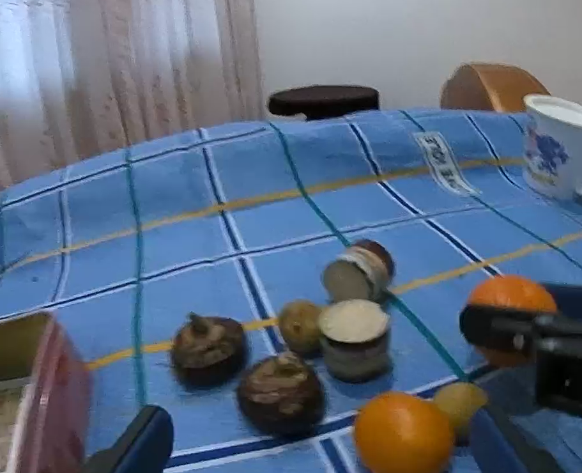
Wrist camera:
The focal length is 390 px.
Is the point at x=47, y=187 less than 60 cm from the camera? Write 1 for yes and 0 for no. 1
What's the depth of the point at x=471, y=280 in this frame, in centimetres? 23.6 cm.
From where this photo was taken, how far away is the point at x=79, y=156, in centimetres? 120.4 cm.
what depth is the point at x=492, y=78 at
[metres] 1.226 m.
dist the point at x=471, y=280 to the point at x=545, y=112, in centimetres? 22.9 cm.
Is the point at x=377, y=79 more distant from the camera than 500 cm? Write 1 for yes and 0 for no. 0
